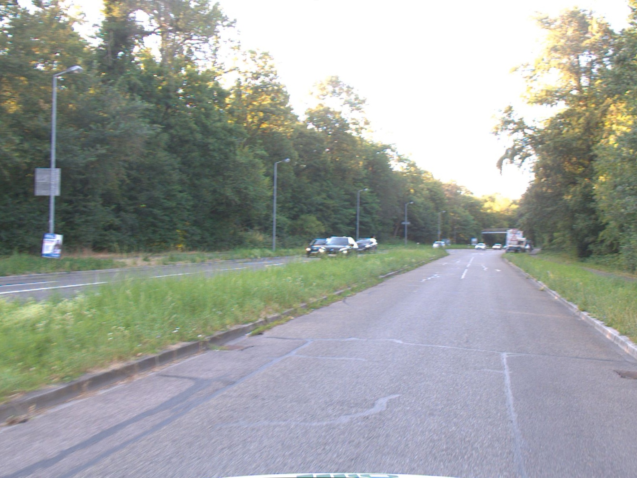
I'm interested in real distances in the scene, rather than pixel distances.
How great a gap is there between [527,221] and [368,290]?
3868 centimetres

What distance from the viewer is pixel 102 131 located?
28.9 meters

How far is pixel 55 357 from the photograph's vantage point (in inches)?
269

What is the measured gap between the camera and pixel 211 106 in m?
46.1

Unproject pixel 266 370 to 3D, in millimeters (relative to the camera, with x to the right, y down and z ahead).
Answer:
(-621, 1486, 7625)

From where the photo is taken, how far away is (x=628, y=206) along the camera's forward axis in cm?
2856

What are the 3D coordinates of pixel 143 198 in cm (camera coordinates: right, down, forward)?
(-1040, -226, 3808)

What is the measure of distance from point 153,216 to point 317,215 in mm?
38757

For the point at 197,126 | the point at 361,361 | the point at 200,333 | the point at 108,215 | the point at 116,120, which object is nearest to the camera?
the point at 361,361

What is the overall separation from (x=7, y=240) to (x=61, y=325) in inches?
964

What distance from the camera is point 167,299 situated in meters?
10.2

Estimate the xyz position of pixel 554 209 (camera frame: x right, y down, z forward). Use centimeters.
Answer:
(1982, -234, 5418)

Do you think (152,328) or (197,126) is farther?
(197,126)

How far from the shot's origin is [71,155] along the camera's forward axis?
29900 millimetres

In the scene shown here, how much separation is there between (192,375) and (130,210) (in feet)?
105

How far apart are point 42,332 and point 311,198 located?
69.6 metres

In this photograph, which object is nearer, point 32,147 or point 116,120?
point 32,147

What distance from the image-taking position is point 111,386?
671cm

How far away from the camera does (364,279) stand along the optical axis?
2244 cm

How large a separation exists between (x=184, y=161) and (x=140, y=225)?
6500 mm

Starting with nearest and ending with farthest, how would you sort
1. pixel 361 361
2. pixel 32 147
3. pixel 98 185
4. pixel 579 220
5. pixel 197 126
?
pixel 361 361 → pixel 32 147 → pixel 98 185 → pixel 197 126 → pixel 579 220

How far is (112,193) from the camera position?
1443 inches

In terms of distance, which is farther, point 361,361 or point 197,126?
point 197,126
